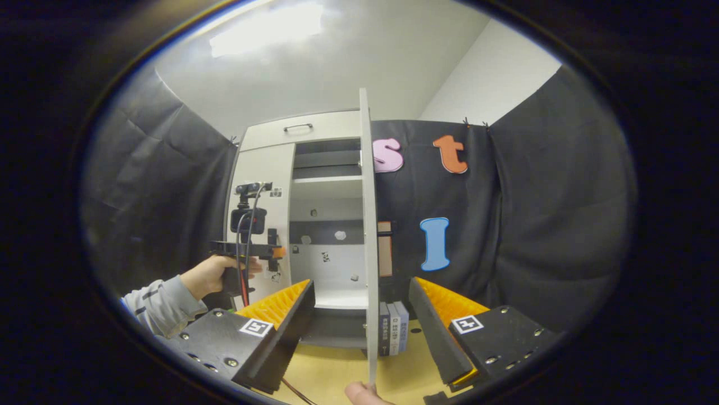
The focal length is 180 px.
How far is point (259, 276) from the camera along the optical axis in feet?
1.581

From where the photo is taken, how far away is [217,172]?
91.0cm

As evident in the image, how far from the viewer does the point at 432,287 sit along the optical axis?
0.420ft

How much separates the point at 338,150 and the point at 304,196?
0.272 meters

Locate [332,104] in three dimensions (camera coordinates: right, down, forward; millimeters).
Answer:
(-367, -1517, 1998)

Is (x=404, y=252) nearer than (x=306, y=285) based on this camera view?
No

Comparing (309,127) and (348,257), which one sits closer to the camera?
(309,127)

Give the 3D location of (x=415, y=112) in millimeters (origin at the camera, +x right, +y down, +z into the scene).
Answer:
(794, -1564, 2228)

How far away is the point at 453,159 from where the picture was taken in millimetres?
931

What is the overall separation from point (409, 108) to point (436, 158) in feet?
5.775

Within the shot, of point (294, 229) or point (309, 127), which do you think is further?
point (294, 229)

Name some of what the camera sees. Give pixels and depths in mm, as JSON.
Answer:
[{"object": "handle", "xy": [297, 127], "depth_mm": 604}]

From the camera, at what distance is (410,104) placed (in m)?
2.046

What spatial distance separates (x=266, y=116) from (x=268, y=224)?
2.332 metres

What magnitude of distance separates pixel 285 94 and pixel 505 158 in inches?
91.66

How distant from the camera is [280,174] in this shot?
558 millimetres

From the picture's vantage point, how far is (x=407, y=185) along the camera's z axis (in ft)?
3.036

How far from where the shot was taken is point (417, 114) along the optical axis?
89.49 inches
